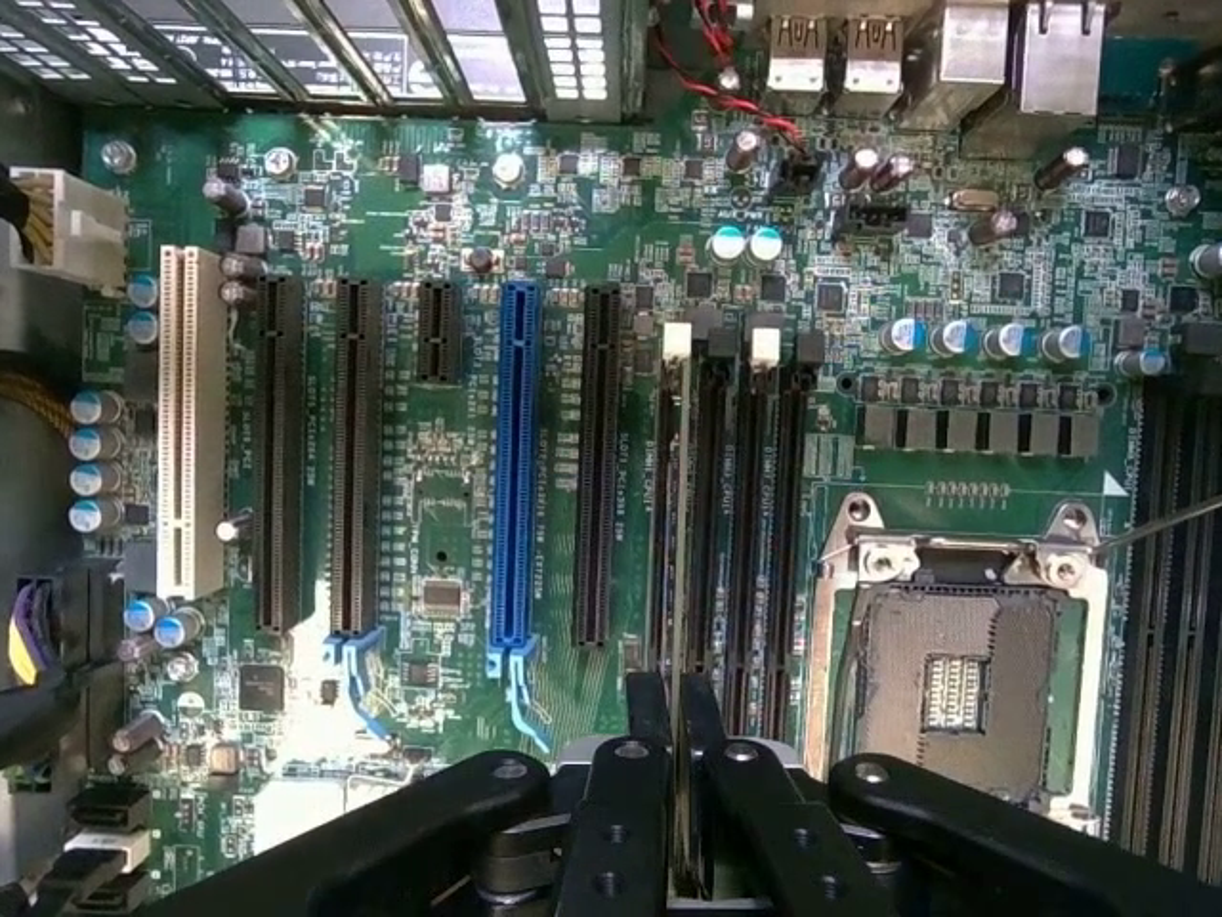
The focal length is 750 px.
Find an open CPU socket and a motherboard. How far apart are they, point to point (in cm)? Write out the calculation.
Open CPU socket: at (953, 669), depth ≈ 19.4 cm
Motherboard: at (459, 172), depth ≈ 19.1 cm
Difference across the image ≈ 18.1 cm
Depth difference = 19.4 - 19.1 = 0.3 cm
Distance = sqrt(difference across the image^2 + depth difference^2) = sqrt(18.1^2 + 0.3^2) = 18.1 cm
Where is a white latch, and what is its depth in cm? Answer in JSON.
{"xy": [676, 344], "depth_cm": 17.5}
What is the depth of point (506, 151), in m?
0.190
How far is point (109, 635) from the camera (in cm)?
19.2
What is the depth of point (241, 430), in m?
0.195
